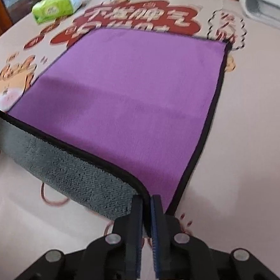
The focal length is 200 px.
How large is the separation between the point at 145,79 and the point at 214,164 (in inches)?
5.89

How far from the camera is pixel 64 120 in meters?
0.241

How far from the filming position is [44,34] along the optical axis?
1.366 ft

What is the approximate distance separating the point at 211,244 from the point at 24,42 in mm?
591

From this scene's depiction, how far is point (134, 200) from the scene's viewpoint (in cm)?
11.2

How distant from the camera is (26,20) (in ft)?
1.747

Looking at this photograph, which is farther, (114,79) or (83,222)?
(114,79)

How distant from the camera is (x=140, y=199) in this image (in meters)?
0.114

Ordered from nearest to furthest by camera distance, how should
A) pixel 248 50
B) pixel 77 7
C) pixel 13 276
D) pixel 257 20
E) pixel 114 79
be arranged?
pixel 13 276 < pixel 114 79 < pixel 248 50 < pixel 257 20 < pixel 77 7

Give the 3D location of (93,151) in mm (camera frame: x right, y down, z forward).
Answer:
(-52, 13, 213)

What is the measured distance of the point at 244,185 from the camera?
17.8cm

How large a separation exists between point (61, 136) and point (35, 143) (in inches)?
2.84

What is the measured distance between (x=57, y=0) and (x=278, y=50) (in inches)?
22.68

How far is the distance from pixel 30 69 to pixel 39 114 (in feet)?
0.503

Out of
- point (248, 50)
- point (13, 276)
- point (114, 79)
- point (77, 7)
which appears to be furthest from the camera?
point (77, 7)

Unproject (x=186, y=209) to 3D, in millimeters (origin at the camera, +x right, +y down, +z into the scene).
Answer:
(45, 67, 174)

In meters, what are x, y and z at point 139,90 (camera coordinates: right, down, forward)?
(-0.002, -0.065, 0.252)

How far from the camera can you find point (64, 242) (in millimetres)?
167

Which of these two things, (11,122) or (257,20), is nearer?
(11,122)

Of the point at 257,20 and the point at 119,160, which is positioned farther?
the point at 257,20

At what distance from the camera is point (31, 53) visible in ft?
1.206

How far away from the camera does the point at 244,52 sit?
290 millimetres

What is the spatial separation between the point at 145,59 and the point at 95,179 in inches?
8.68
